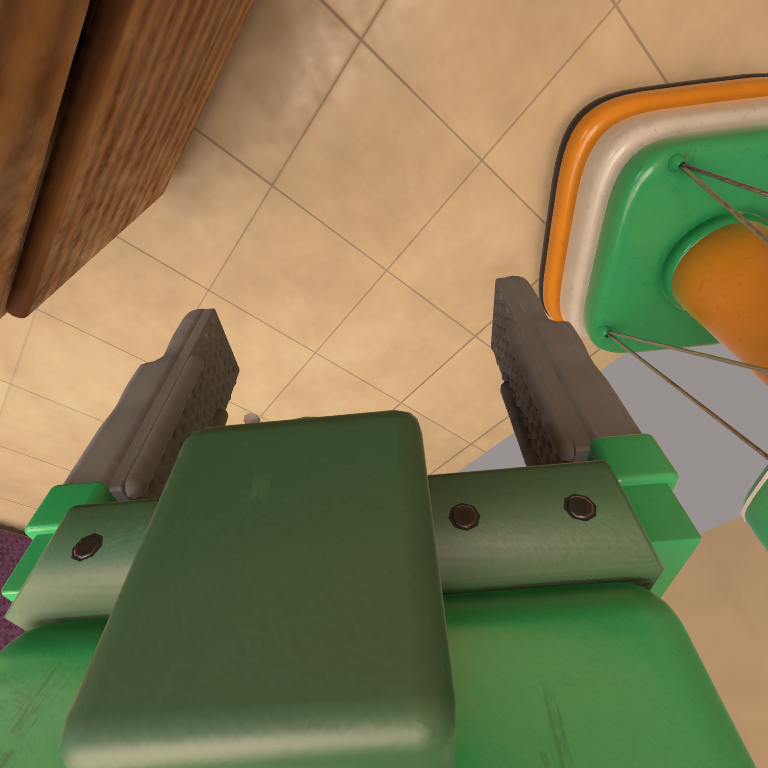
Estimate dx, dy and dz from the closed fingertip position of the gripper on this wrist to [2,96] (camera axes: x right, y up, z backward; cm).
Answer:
(-23.1, 16.0, -11.9)

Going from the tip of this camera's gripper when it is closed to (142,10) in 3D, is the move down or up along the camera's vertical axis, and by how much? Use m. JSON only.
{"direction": "up", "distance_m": 0.307}

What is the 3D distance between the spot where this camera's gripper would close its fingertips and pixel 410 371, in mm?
1185

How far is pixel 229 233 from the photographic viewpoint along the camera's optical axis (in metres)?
1.046

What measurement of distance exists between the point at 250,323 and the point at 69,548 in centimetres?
119.8

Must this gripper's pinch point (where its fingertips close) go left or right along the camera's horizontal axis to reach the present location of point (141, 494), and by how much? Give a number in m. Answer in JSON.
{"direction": "left", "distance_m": 0.045}

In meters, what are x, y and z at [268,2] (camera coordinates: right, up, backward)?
(-0.206, 0.679, -0.779)

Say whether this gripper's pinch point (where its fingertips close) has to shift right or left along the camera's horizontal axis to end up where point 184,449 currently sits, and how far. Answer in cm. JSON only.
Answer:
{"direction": "left", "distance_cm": 1.6}

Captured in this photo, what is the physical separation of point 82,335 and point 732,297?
1476 mm

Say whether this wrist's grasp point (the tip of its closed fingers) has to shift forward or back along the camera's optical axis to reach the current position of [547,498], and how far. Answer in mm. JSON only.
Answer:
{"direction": "back", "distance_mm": 88}

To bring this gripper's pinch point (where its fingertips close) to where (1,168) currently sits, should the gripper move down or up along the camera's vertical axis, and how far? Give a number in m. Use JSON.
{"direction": "up", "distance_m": 0.136}

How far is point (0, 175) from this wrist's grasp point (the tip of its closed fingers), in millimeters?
345

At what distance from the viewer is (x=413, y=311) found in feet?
3.939

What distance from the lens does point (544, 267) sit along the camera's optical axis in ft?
3.367

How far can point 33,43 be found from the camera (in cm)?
27.5

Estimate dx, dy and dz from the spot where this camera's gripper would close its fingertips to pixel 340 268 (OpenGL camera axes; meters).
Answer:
(-0.102, 0.273, -0.956)

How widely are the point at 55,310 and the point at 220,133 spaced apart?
2.220 feet

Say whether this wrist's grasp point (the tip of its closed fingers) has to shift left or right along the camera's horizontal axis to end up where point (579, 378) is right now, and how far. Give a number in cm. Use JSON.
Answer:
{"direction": "right", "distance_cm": 5.5}

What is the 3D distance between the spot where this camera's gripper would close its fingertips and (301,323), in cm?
109.1

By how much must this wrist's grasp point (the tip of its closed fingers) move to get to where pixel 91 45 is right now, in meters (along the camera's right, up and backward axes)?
(-0.241, 0.269, -0.218)
